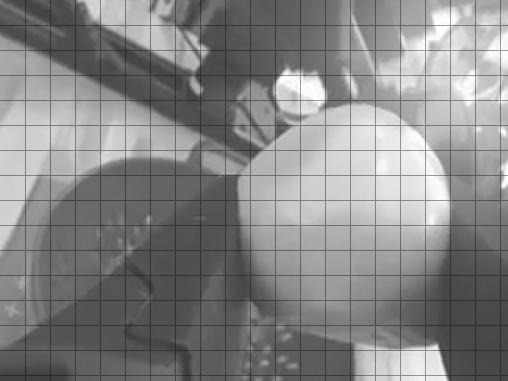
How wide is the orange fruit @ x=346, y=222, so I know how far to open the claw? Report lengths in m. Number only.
0.027
